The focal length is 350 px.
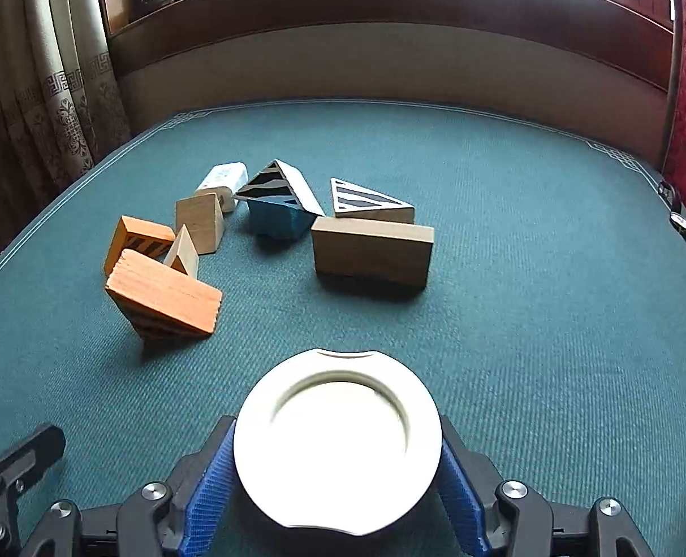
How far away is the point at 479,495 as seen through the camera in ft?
0.222

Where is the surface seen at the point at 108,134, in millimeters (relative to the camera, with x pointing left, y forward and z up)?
(520, 612, 351)

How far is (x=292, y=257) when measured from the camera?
7.75 inches

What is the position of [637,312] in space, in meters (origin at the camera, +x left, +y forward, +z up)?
(-0.174, 0.151, -0.012)

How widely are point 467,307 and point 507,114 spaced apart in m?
0.383

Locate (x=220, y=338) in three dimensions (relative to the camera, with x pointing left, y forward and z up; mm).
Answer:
(59, 157, -28)

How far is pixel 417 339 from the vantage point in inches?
5.87

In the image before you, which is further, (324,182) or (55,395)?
(324,182)

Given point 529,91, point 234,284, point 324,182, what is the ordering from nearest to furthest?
1. point 234,284
2. point 324,182
3. point 529,91

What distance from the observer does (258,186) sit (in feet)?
0.686

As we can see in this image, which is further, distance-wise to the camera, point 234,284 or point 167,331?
point 234,284

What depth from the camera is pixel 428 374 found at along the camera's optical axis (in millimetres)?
136

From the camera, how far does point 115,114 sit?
594mm

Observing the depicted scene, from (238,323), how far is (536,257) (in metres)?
0.172

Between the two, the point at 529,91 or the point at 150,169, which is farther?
the point at 529,91

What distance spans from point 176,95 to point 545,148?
640mm

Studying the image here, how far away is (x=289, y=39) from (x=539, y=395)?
0.574 m

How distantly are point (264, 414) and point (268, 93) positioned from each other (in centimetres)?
57.0

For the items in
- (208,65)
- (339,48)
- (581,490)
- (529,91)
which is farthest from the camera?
(208,65)

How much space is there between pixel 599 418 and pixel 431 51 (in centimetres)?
49.5

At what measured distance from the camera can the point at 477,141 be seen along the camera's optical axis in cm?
32.2

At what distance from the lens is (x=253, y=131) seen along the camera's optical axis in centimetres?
37.7

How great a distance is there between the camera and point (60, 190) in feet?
2.093
